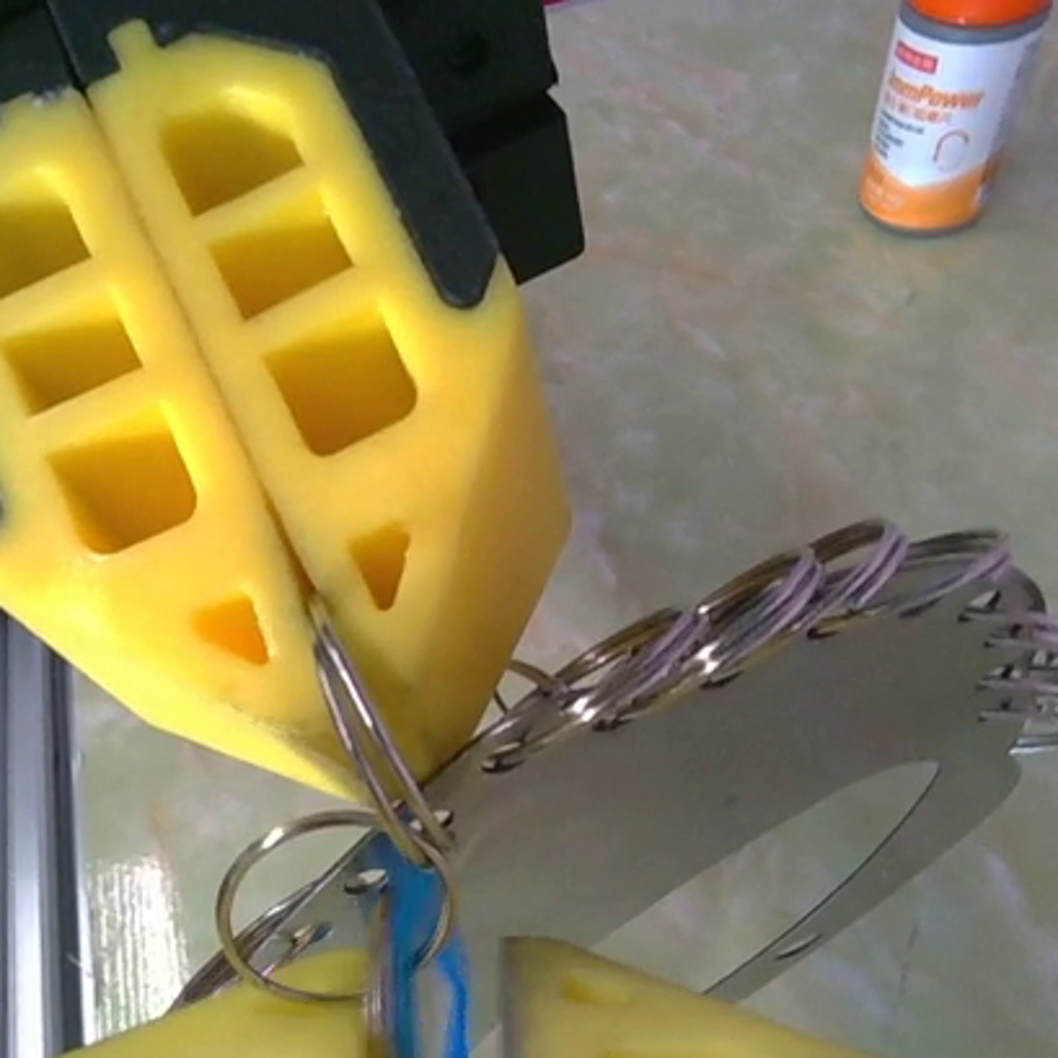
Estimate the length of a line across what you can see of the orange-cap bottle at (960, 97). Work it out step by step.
Actual size ~ 5.1 cm
Edges: (882, 78), (1012, 110)
Size in the image = sqrt((1012 - 882)**2 + (110 - 78)**2) = 134 px
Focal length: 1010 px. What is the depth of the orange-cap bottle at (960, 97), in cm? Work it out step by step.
Distance = focal length * actual size / size in the image = 1010 * 5.1 / 134 = 38.4 cm
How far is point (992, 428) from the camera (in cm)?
36.7
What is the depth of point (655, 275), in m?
0.44
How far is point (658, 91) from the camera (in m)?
0.53
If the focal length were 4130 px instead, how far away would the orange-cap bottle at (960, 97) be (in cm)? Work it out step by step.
Distance = focal length * actual size / size in the image = 4130 * 5.1 / 134 = 157.2 cm
